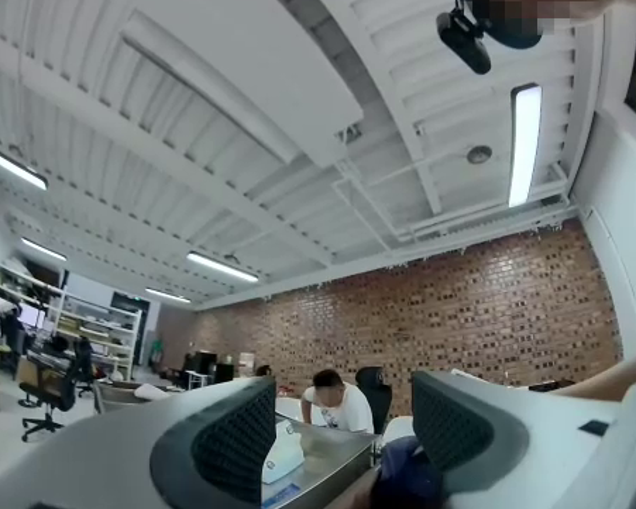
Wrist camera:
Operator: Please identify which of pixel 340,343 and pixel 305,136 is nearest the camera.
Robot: Pixel 305,136.
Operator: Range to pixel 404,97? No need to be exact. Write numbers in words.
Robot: Five feet.
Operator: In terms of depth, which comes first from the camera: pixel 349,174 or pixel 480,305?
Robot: Pixel 349,174.
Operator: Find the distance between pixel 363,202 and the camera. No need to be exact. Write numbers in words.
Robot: Eight feet.
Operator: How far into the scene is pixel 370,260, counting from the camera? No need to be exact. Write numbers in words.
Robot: Eleven feet.
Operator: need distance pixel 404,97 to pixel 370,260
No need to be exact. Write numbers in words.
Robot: Eight feet.
